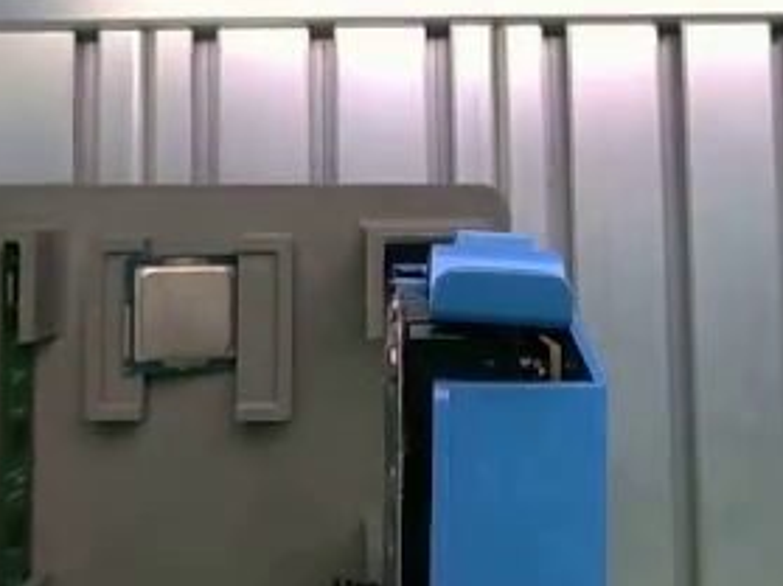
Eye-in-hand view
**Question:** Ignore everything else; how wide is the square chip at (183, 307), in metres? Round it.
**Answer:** approximately 0.03 metres

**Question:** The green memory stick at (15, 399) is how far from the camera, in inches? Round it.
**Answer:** approximately 13 inches

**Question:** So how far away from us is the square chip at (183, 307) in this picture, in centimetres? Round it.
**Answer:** approximately 35 centimetres

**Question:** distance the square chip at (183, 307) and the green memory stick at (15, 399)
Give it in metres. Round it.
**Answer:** approximately 0.06 metres

